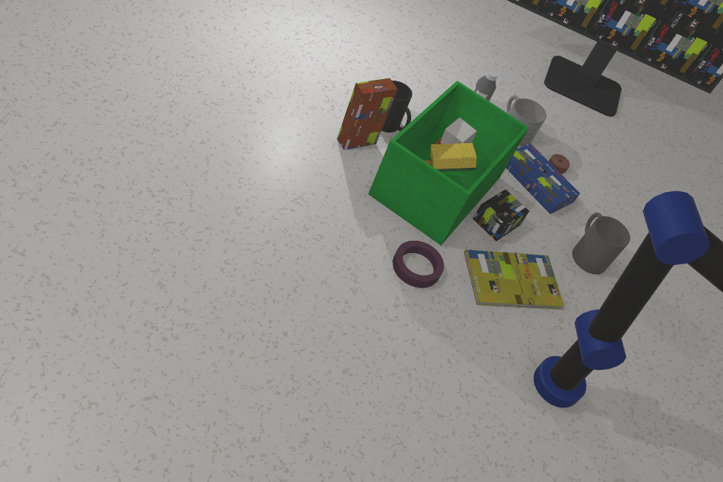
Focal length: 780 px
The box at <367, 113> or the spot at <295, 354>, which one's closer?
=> the spot at <295, 354>
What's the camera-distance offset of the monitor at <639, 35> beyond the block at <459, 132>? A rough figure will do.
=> 1 foot
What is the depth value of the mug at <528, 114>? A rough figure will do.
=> 7 feet
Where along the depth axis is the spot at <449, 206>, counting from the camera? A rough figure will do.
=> 5 feet
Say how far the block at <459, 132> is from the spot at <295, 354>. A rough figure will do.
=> 2 feet
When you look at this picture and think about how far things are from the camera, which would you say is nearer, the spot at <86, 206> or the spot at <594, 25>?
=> the spot at <86, 206>
